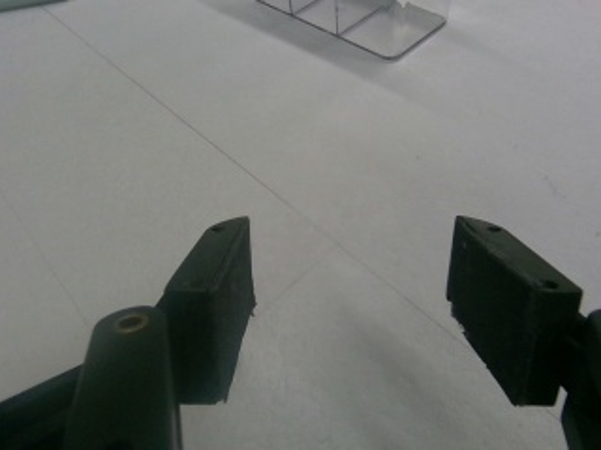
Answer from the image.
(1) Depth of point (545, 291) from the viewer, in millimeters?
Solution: 67
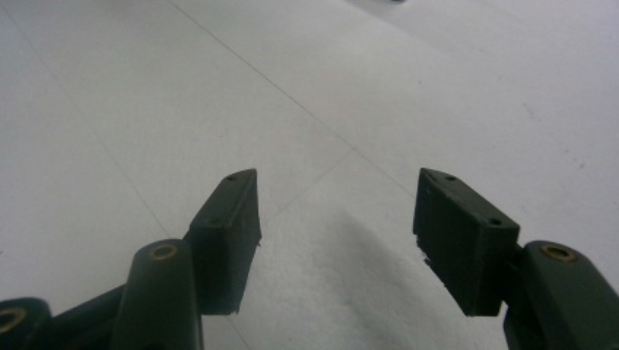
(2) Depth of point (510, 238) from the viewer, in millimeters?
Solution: 67
